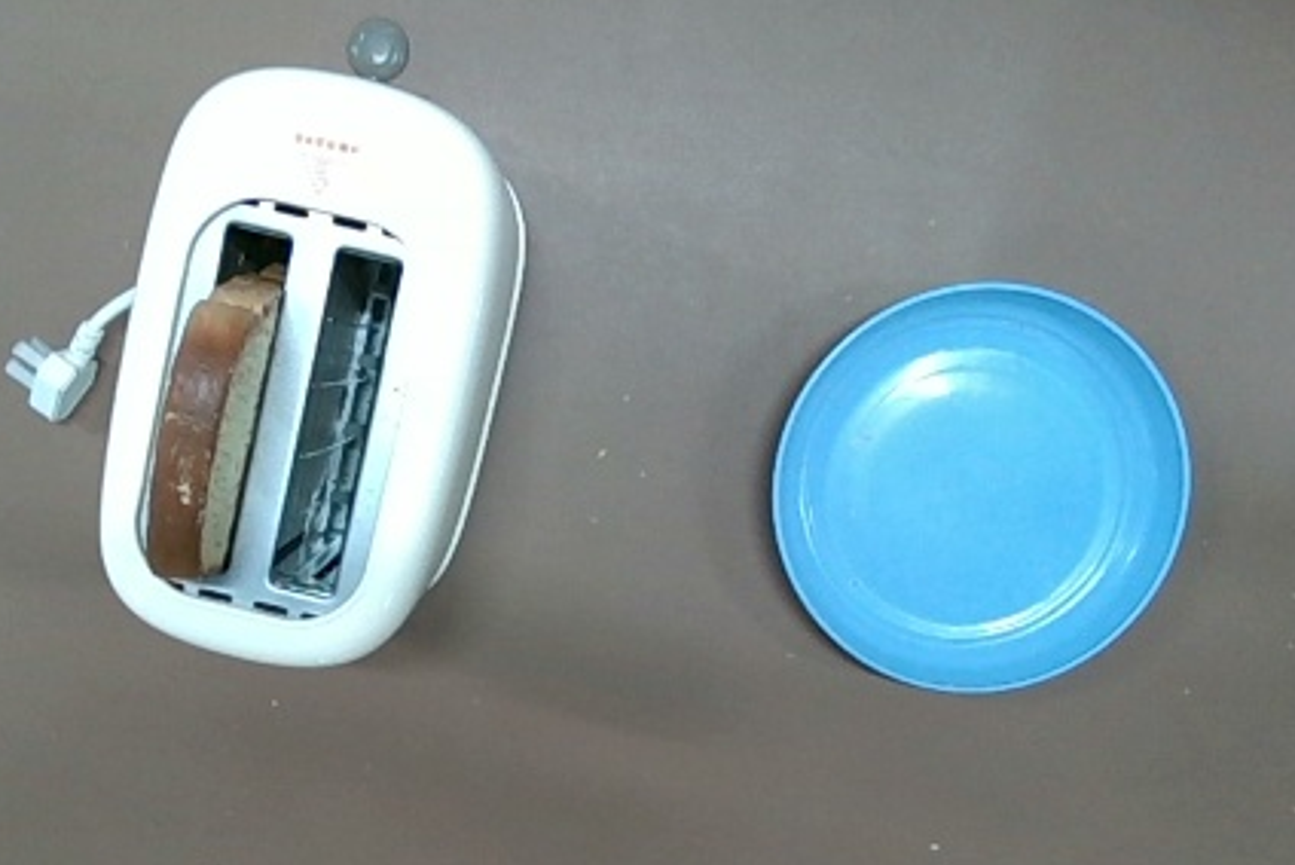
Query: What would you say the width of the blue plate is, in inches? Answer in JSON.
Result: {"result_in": 7.8}
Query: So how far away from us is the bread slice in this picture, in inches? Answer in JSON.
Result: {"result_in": 15.0}
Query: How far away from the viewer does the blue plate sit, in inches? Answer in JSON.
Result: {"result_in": 22.7}
